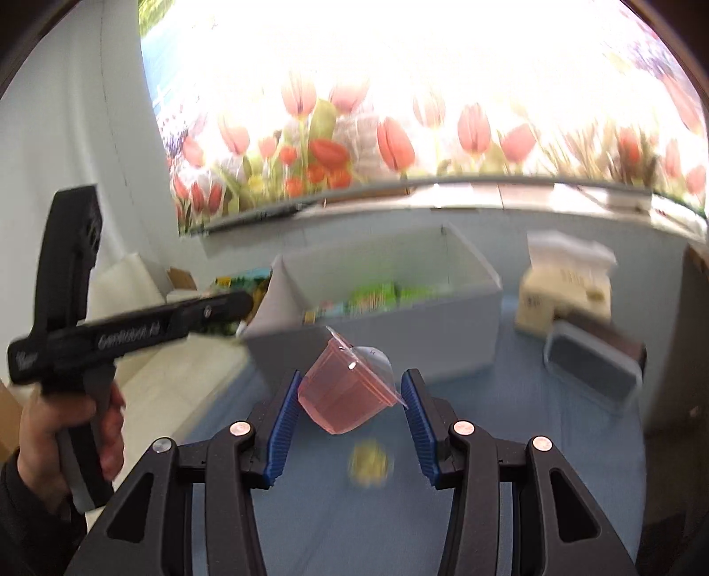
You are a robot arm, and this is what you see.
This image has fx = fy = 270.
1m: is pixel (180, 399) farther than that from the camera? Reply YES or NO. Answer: NO.
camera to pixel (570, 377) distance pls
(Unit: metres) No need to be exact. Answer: 0.24m.
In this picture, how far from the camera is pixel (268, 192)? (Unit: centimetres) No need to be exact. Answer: 57cm.
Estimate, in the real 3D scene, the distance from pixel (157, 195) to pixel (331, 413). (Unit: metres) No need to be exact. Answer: 1.19m.
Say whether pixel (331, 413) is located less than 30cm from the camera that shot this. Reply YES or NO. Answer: YES.
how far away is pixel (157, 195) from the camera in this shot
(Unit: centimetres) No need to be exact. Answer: 85cm.
